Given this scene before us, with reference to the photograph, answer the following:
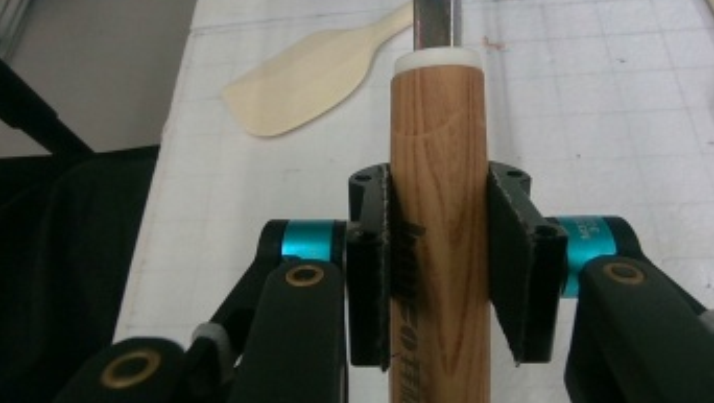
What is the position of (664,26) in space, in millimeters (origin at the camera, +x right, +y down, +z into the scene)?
(131, -74, 180)

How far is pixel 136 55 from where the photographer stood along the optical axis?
1104 millimetres

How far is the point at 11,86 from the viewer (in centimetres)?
45.3

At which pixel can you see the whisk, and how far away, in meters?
[437, 195], 0.080 meters

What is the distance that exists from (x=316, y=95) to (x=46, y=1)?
1.416 meters

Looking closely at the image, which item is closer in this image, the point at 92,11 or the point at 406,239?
the point at 406,239

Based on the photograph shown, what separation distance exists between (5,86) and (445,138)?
0.517 m

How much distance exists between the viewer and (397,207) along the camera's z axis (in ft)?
0.277

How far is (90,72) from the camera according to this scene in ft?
3.649

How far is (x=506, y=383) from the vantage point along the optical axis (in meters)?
0.141

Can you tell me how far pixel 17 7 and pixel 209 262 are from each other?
1475mm

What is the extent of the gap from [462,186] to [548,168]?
10.1cm

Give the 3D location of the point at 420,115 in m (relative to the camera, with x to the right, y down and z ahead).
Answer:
(0.012, -0.015, 0.081)

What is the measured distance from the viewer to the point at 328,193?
17.8 cm

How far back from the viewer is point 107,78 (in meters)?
1.094

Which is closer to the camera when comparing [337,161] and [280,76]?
[337,161]

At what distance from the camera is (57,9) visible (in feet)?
4.025

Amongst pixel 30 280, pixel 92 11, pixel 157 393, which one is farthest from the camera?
pixel 92 11
